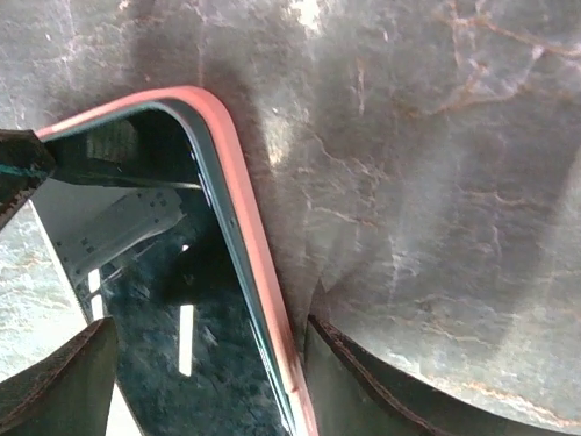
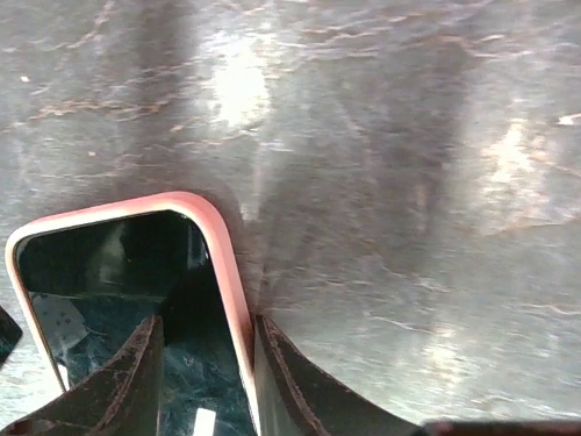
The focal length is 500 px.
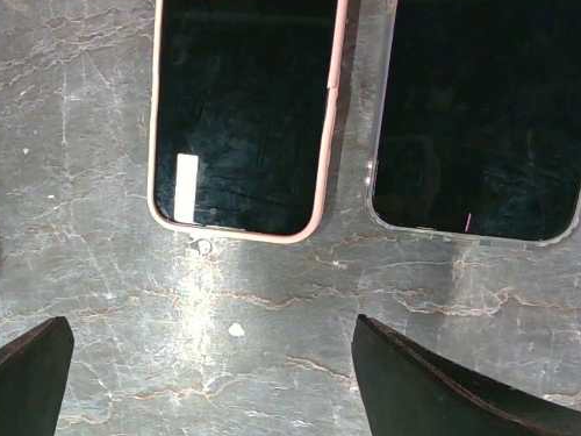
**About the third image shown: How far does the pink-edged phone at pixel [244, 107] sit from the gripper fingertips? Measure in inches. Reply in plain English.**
3.9 inches away.

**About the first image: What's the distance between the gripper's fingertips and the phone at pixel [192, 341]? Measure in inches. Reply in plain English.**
Estimated at 0.5 inches.

